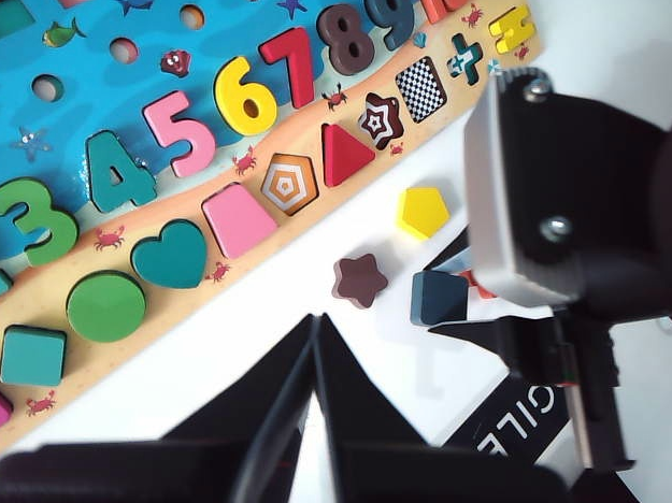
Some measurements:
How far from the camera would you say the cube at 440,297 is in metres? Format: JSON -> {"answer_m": 0.245}
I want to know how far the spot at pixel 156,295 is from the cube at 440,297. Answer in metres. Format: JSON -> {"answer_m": 0.134}
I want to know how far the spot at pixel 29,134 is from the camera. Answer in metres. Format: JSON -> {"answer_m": 0.184}
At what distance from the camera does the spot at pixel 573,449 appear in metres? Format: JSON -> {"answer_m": 0.324}
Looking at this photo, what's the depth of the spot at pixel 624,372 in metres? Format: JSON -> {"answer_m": 0.348}
